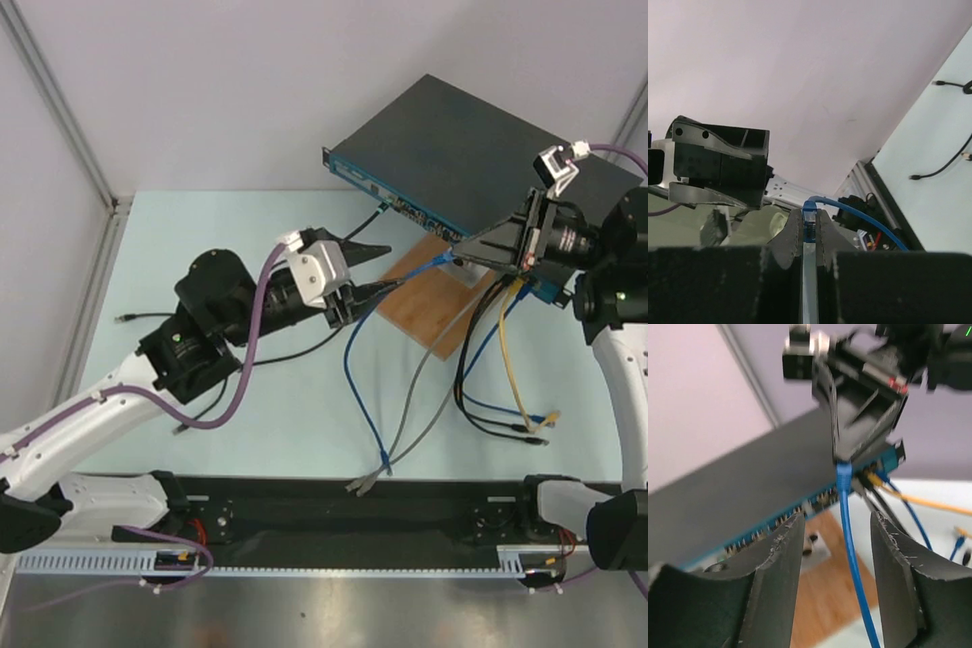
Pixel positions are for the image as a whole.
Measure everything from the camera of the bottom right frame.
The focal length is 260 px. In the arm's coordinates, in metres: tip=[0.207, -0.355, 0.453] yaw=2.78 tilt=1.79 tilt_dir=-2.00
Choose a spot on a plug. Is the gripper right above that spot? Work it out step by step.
Plug: pixel (842, 474)
Where the gripper would land: (885, 620)
Offset right in the image ≈ -0.003 m
Offset up in the image ≈ 0.075 m
Image right, in the arm's axes = (cos(yaw), sin(yaw)) = (cos(2.78), sin(2.78)) = (-0.935, 0.354)
Image up, in the arm's axes = (-sin(yaw), cos(yaw)) = (-0.354, -0.935)
Move = offset right × image right + offset up × image up = -0.003 × (-0.935, 0.354) + 0.075 × (-0.354, -0.935) = (-0.024, -0.071) m
Goal = tip + move = (0.207, -0.355) + (-0.024, -0.071) = (0.183, -0.426) m
Distance to move = √((-0.024)² + (-0.071)²) = 0.075 m
Lined up (within 0.02 m)? 0.075 ≥ 0.02, so no
